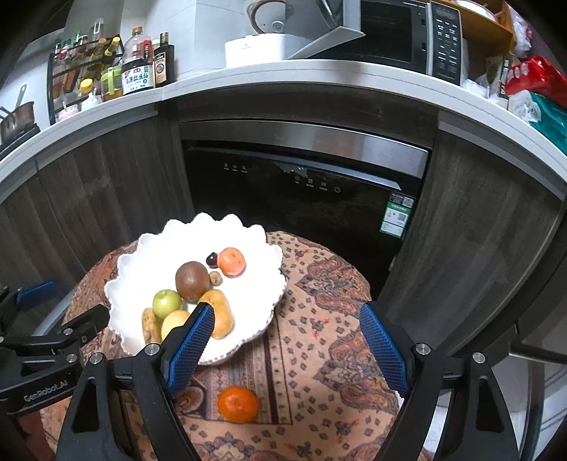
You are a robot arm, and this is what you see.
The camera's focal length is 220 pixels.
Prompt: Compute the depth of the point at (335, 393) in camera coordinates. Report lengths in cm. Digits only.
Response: 21.8

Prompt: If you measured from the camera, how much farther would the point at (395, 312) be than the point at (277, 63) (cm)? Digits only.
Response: 23.2

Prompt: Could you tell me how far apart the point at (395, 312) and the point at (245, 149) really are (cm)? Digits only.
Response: 54.5

